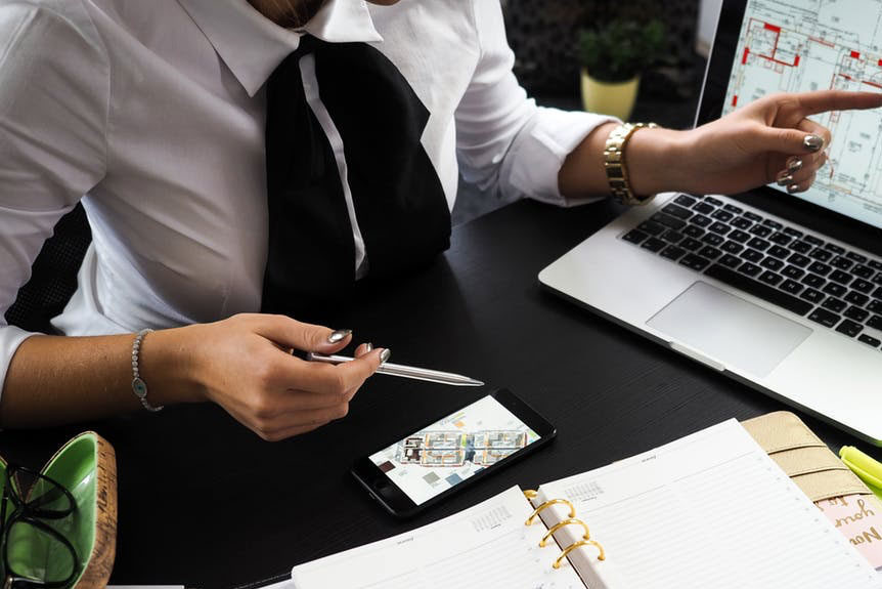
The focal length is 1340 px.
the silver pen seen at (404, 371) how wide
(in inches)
0.3 inches
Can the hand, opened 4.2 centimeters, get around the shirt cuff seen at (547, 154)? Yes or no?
no
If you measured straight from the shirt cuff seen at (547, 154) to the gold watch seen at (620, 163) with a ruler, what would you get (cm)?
7.2 centimeters
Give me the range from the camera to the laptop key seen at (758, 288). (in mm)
1064 millimeters
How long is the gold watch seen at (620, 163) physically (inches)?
2.7 inches
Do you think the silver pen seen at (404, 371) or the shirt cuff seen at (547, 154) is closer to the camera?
the silver pen
